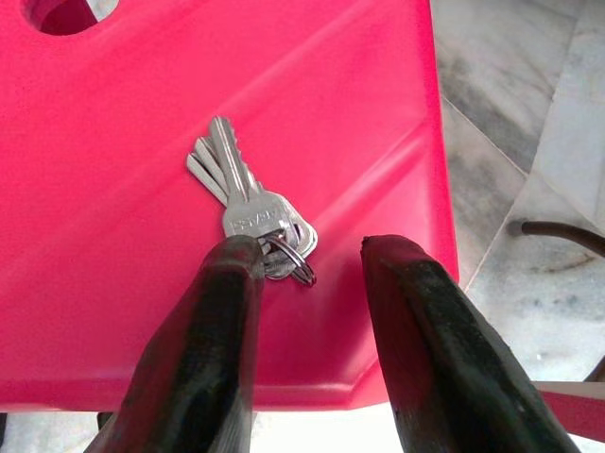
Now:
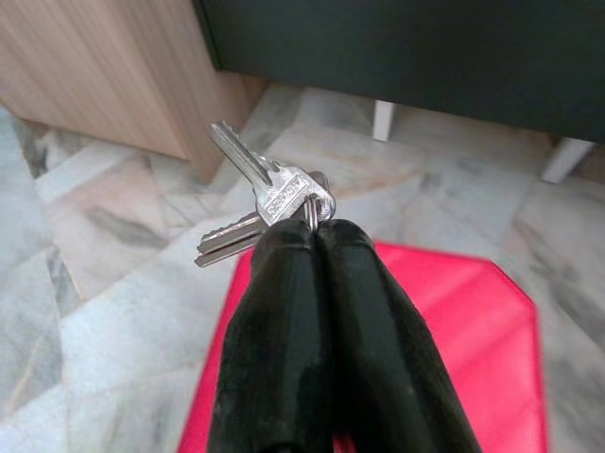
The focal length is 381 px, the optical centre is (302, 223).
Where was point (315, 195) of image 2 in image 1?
moved
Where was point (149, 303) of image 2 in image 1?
out of view
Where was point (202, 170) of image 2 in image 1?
out of view
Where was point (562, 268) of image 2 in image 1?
[453, 61]
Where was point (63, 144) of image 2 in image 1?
out of view
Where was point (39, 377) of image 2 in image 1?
out of view
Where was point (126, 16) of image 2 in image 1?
out of view
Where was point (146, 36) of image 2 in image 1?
out of view
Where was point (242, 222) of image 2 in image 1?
moved
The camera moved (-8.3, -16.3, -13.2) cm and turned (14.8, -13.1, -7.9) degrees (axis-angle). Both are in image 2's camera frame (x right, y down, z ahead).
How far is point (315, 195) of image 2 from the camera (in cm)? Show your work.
Same point in image 1: it moved, so can't triangulate
Depth ≈ 11.1 cm
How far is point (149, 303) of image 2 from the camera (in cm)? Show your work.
Same point in image 1: out of view, so can't triangulate
Depth ≈ 81.7 cm
